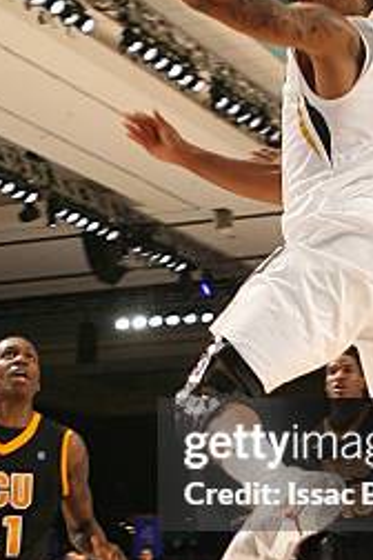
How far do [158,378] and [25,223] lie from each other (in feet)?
35.6

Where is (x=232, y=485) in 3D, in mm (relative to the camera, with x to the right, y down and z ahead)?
(715, 3215, 27736)

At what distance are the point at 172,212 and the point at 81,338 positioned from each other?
5.70m

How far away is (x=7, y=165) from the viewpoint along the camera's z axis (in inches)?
690

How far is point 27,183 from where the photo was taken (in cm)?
1778

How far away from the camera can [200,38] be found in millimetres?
15042

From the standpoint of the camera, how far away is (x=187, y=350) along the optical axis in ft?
90.9

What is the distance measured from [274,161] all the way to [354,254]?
35.2 inches

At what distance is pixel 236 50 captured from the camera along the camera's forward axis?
15.4 meters

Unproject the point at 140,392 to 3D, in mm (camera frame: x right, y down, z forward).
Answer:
(-793, 1958, 30977)

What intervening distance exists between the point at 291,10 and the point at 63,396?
27.3 meters

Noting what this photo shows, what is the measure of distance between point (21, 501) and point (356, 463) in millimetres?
2494

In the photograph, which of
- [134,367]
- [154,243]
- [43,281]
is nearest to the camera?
[154,243]

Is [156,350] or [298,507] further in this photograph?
[156,350]

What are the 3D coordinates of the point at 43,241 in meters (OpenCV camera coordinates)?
(-1.76, -0.48, 21.82)

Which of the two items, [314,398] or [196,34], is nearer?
[196,34]

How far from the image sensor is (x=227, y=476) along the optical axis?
88.2 feet

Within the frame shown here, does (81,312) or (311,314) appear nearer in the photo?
(311,314)

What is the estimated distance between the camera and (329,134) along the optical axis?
3929mm

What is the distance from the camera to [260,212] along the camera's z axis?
19533 mm

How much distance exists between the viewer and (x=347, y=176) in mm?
3906

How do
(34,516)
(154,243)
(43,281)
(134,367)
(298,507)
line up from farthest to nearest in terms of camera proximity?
1. (134,367)
2. (43,281)
3. (154,243)
4. (298,507)
5. (34,516)

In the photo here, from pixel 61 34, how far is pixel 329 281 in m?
10.6
